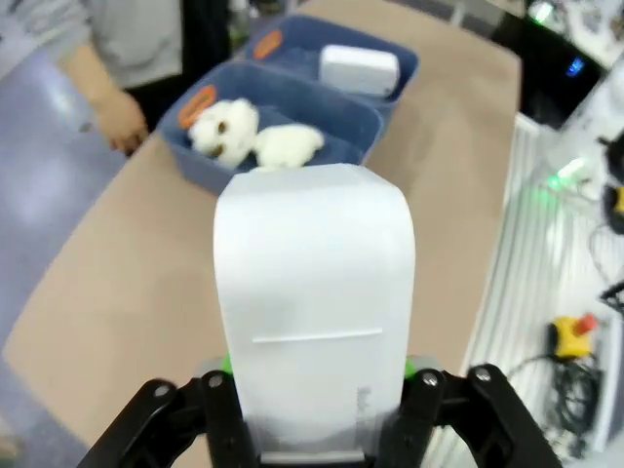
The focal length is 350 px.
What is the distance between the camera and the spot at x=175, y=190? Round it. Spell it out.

Twenty inches.

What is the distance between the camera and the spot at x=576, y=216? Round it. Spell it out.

Twenty-nine inches.

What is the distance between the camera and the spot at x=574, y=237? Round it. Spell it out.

Twenty-eight inches.

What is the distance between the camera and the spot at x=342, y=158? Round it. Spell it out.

Twenty-two inches.

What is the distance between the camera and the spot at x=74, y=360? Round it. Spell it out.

Fifteen inches.

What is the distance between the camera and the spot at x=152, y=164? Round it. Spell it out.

Twenty-one inches.

